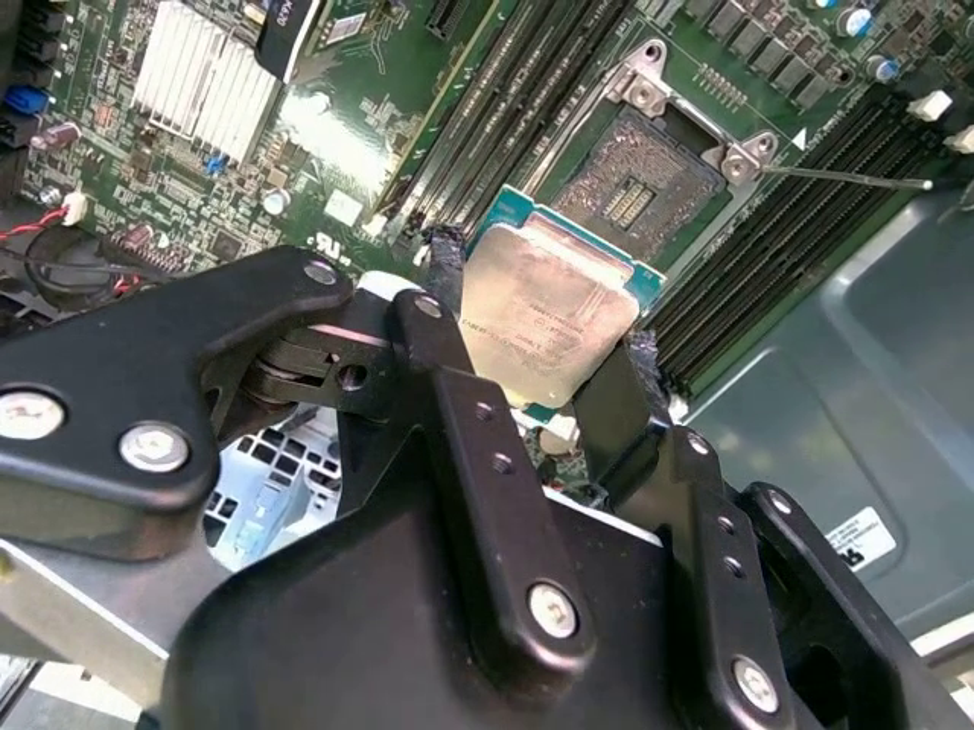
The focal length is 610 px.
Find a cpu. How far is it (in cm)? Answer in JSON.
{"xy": [548, 312], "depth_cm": 14.3}
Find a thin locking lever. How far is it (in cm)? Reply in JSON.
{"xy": [846, 177], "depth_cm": 23.0}
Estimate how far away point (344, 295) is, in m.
0.104
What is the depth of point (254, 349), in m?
0.088
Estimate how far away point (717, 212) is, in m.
0.242
